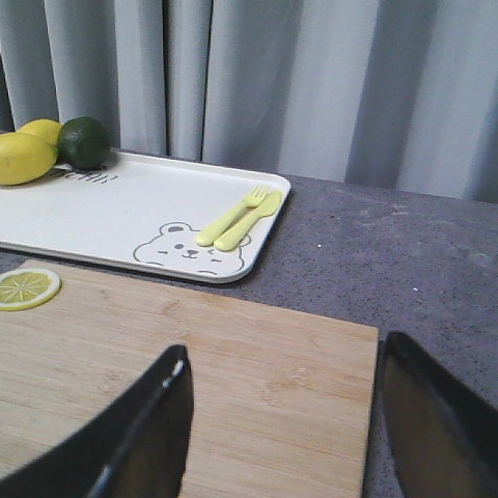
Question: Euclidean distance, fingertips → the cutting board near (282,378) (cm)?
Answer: 25.8

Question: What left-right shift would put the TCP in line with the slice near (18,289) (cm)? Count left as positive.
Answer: +22.5

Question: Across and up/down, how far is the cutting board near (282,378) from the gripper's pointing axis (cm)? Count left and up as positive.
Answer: +0.3, -15.2

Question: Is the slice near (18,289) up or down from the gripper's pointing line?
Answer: down

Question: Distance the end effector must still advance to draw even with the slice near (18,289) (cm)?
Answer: 28.8

